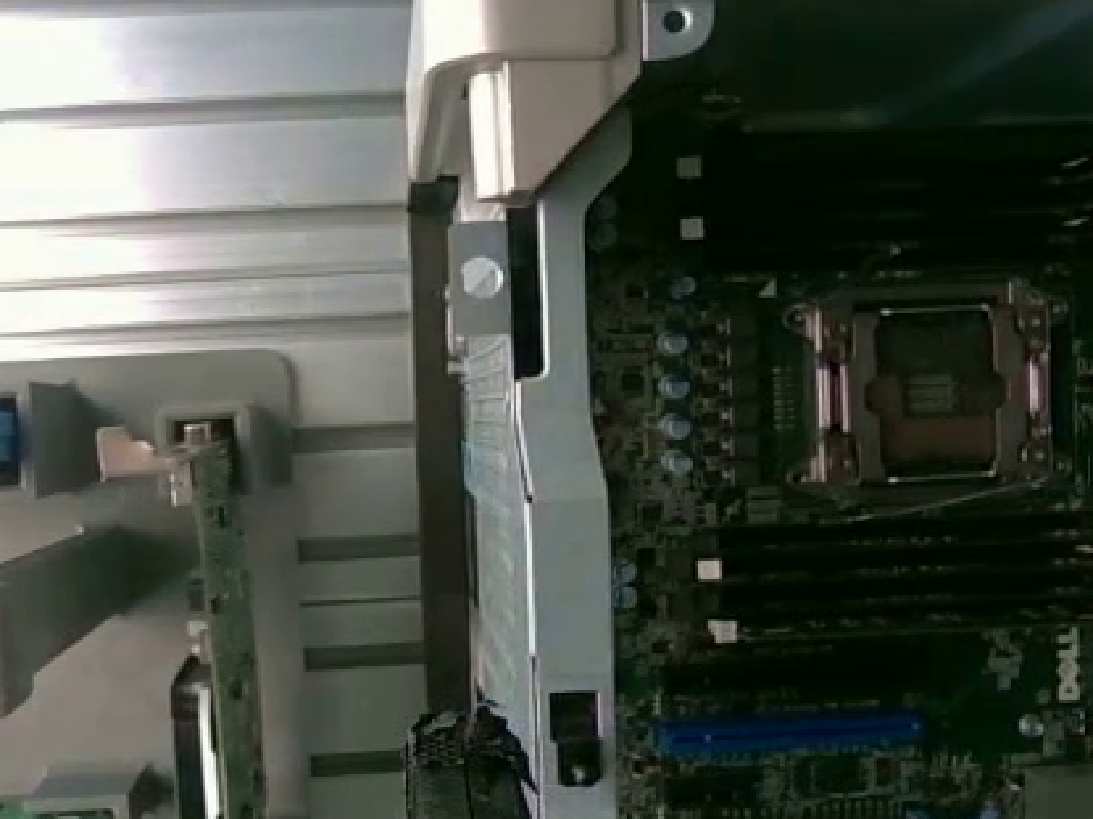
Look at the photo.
For my lab report, what is the width of the CPU socket?

about 8.4 centimeters

Depth reading at the CPU socket?

about 36.0 centimeters

